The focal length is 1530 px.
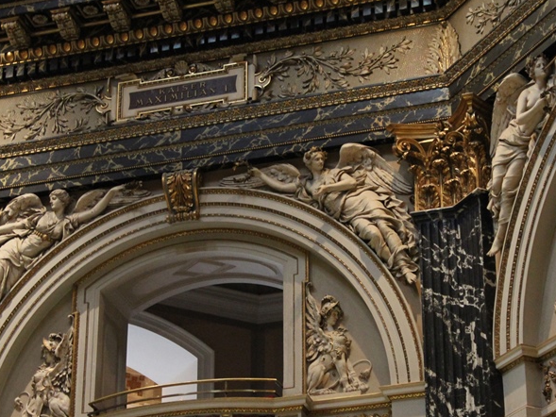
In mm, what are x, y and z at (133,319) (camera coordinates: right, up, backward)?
(-2121, -1631, -22558)

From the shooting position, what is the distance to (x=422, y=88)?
59.6ft

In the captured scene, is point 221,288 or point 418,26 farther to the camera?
point 221,288

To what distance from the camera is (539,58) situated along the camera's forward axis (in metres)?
16.5

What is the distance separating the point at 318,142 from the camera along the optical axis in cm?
1851

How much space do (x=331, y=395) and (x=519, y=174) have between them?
131 inches

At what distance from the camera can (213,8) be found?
19.5 meters

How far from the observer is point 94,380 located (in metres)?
18.4

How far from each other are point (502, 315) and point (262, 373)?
8.24 metres

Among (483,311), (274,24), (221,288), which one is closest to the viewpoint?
(483,311)

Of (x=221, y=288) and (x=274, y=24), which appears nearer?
(x=274, y=24)

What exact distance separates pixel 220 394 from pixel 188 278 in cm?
414

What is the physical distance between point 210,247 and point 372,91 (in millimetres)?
2767

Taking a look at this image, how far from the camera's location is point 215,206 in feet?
61.4

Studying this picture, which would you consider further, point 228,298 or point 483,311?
point 228,298

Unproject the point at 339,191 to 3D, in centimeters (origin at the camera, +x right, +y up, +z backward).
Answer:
(73, 21, -1812)

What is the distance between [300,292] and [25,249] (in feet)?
11.8

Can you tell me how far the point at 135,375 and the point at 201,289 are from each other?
175cm

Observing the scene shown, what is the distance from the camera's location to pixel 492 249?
1655 centimetres

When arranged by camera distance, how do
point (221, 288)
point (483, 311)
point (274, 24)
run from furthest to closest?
point (221, 288)
point (274, 24)
point (483, 311)

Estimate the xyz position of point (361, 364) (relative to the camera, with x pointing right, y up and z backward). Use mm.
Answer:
(954, -1795, -17527)

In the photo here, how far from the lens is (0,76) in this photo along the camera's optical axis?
20.3 m

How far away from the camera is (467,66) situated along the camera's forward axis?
17.8 meters
